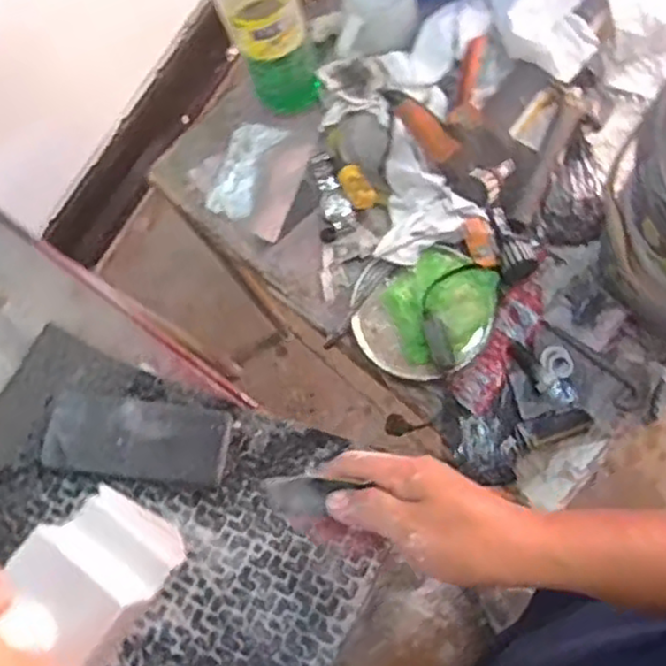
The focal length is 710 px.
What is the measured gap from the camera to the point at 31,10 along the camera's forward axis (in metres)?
1.08

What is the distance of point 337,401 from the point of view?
1.44 meters

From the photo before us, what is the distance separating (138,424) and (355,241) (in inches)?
13.11

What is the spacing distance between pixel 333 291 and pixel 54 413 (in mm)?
317

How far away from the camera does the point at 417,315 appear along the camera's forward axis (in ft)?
2.45

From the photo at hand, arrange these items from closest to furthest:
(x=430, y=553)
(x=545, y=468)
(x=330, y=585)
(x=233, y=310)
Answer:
1. (x=430, y=553)
2. (x=330, y=585)
3. (x=545, y=468)
4. (x=233, y=310)

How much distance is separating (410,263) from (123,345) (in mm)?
300

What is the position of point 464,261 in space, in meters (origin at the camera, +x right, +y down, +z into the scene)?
(0.142, -0.077, 0.749)

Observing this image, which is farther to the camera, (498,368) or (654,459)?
(654,459)

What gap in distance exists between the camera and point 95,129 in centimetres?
116.9

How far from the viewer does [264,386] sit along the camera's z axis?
5.040ft

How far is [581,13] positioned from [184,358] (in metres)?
0.57

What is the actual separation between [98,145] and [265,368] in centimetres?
58.6

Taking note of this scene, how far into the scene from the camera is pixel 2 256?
0.66 m

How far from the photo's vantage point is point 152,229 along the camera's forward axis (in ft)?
5.57

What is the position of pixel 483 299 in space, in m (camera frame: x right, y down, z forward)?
(0.162, -0.036, 0.744)

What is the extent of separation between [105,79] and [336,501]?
3.141 feet

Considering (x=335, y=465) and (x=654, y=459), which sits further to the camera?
(x=654, y=459)

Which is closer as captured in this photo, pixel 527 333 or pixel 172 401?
pixel 172 401

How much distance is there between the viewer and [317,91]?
0.84 metres

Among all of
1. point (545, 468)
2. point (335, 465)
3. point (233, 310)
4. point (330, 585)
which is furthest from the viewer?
point (233, 310)

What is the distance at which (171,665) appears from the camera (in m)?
0.54

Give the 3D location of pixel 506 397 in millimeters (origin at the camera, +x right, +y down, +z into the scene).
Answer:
(183, 68, 731)
